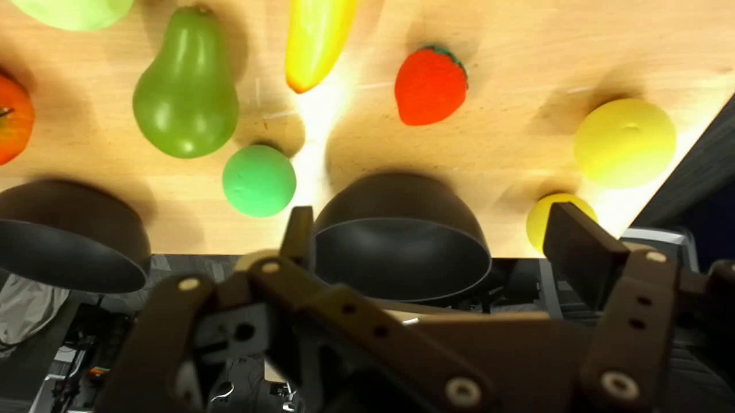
How far back from the lens is point (286, 96)? [centimetres]
Approximately 30.4 cm.
i need the depth for point (622, 305)
[centimetres]
Approximately 8.6 cm.
Checking: how far is point (421, 88) from point (34, 79)? [centimetres]
approx 28.5 cm
How far back from the lens is point (421, 88)? [centimetres]
25.8 cm, roughly.
i need the depth for point (245, 306)
[centimetres]
About 10.0 cm from the camera.
Of point (68, 182) and point (34, 79), which has the smaller depth?
I'd say point (34, 79).
depth from camera for point (349, 190)
[centimetres]
36.5 cm, roughly.
